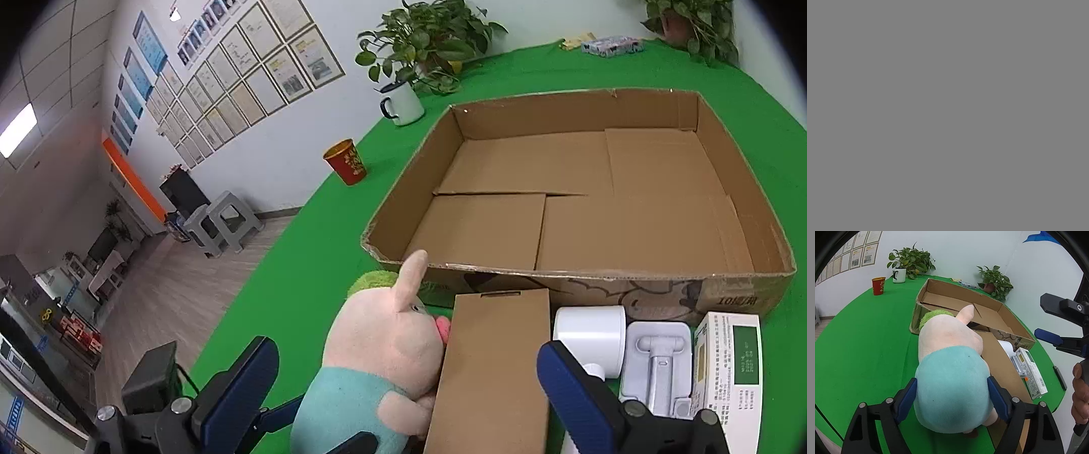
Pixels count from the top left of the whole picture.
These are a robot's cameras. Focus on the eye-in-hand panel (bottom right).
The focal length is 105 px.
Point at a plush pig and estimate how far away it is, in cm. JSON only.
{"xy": [950, 385], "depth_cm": 9.0}
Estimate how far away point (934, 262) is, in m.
0.920
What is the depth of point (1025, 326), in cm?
71.9
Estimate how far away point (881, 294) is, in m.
0.421
